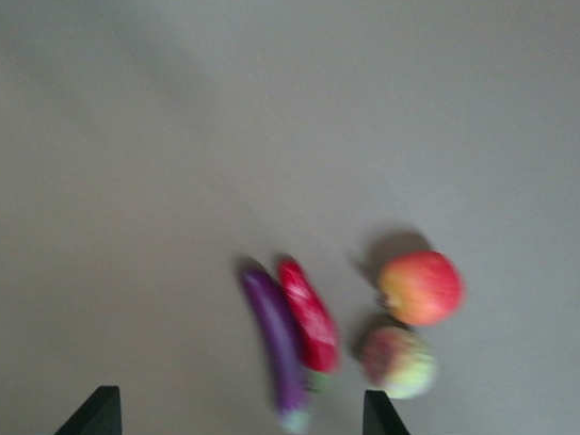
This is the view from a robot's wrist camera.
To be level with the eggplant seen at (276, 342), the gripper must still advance 30.0 cm.
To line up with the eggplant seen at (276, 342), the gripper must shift right.
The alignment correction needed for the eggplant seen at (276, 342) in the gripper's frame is 1.9 cm right and 6.1 cm down.
